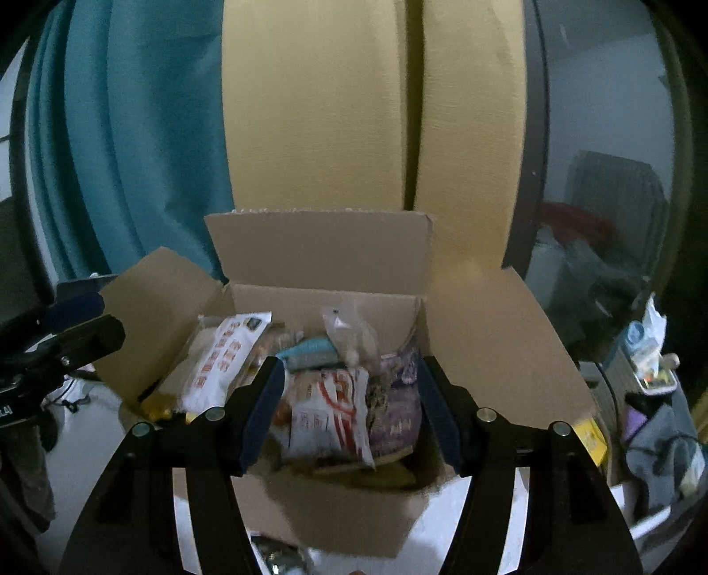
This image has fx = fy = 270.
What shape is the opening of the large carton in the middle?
Rectangular
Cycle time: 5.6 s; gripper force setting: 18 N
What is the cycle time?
The cycle time is 5.6 s.
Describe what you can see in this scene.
An open cardboard box full of packaged items sits on a white surface, with dark gripper fingers reaching in from the bottom of the view. Teal and yellowish curtains hang behind it, next to a dark-framed glass pane. Assorted items are gathered on the right side, and black equipment is visible on the left.
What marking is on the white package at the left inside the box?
Red printed writing
What distance separates the spot at pixel x=491, y=413 from the camera, in centimetres? Round it.
7 cm
